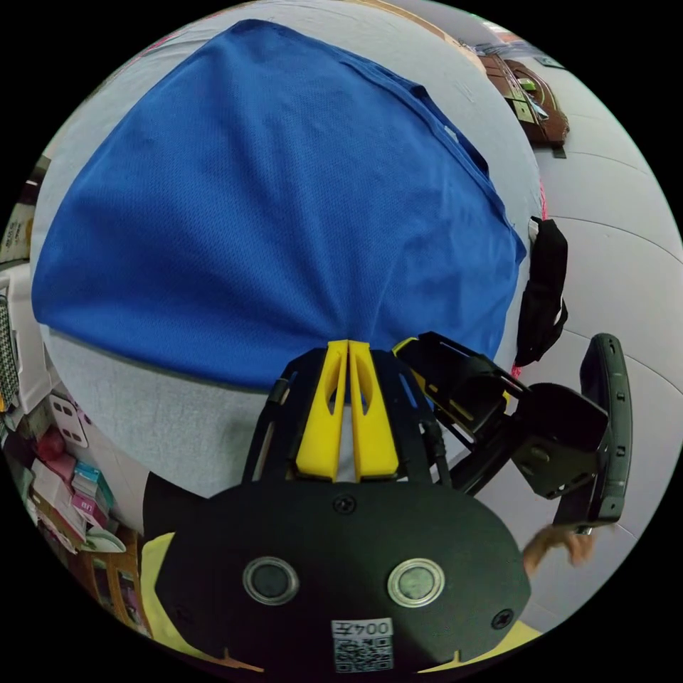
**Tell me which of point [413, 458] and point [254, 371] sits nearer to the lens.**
Point [413, 458]

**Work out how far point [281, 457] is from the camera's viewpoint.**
2.4 inches

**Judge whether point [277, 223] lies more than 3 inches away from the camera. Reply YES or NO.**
YES

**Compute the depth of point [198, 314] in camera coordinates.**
4.5 inches

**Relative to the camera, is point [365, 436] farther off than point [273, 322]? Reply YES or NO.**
NO

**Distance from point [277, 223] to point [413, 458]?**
6.1 inches

